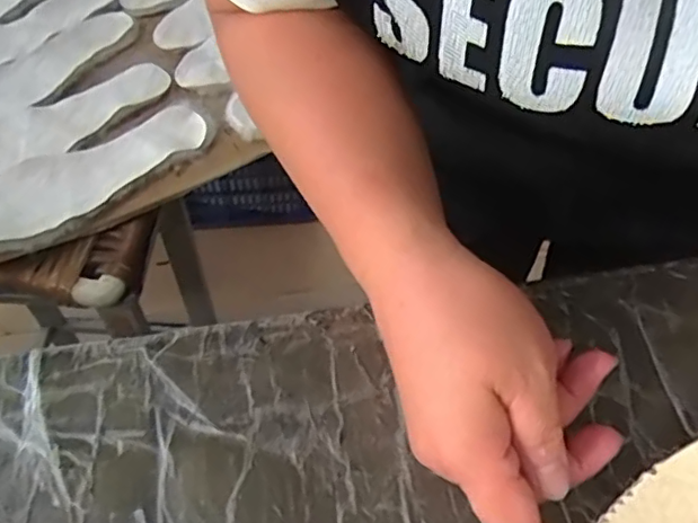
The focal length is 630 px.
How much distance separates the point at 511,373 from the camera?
0.236m

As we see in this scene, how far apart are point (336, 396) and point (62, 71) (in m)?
0.586

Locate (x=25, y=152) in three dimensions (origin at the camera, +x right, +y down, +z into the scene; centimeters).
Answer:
(-33.2, -11.2, 62.3)

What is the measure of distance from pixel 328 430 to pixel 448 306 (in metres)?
0.098

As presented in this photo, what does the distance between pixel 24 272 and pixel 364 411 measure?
41.8cm

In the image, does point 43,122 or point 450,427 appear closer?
point 450,427

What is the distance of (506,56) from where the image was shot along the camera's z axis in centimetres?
27.1

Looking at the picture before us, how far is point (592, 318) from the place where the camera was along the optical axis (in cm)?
33.7

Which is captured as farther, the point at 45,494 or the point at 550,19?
the point at 45,494

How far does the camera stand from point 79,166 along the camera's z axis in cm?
61.7

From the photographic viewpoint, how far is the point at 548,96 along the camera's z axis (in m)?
0.284

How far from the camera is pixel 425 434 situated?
0.811 ft

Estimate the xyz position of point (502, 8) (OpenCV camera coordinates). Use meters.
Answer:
(0.059, -0.098, 0.252)

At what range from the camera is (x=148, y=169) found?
0.620 meters

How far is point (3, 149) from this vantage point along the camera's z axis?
62.4cm

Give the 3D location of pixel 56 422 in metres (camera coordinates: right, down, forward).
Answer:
(-0.140, 0.077, 0.292)

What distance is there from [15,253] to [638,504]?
533 mm

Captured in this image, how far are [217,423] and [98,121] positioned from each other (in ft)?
1.594

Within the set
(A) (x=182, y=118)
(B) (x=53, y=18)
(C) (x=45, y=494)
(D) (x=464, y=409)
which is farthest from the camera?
(B) (x=53, y=18)

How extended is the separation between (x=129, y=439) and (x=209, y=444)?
38 millimetres

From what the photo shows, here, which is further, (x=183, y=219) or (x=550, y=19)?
(x=183, y=219)

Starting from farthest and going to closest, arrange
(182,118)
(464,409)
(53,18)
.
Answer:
(53,18) > (182,118) > (464,409)

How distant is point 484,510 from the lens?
245 mm
